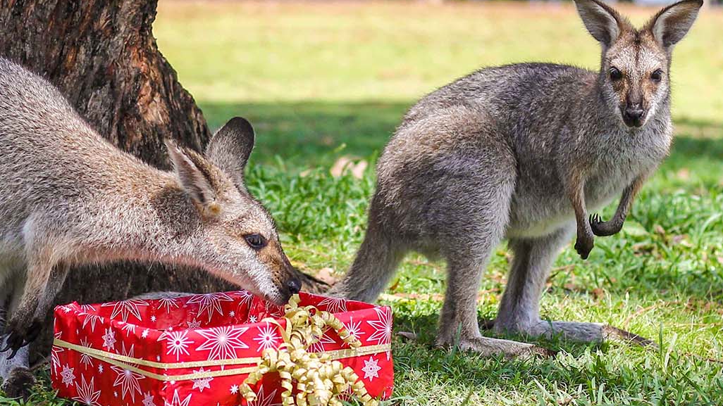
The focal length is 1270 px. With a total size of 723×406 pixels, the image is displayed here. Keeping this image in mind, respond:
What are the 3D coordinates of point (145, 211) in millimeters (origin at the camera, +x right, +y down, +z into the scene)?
(-574, 23, 3372)

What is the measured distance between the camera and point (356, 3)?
21.9m

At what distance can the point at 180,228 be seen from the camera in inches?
133

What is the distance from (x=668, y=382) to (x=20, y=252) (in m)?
1.79

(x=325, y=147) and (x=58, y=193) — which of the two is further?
(x=325, y=147)

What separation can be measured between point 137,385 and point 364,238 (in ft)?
4.66

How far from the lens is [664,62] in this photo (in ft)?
13.3

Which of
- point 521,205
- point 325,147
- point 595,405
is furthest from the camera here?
point 325,147

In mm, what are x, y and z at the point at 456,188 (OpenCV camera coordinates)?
(293, -46, 3962)

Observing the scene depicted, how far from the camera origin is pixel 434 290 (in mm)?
4804

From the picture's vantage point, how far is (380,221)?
4.15 meters

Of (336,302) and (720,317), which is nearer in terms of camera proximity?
(336,302)

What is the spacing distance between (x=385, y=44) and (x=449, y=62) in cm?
174

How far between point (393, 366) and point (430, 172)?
704 millimetres

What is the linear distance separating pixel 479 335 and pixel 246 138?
0.98 metres

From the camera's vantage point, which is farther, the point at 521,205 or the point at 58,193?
the point at 521,205

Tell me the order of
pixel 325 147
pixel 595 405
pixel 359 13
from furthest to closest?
pixel 359 13 > pixel 325 147 > pixel 595 405

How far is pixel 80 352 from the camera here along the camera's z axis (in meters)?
3.15

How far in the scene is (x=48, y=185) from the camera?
3354 mm

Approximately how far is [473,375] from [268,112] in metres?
7.40

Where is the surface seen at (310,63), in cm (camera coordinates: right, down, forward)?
(-65, -177, 1610)

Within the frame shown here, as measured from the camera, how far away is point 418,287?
4833 millimetres

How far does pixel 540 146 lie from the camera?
415 centimetres
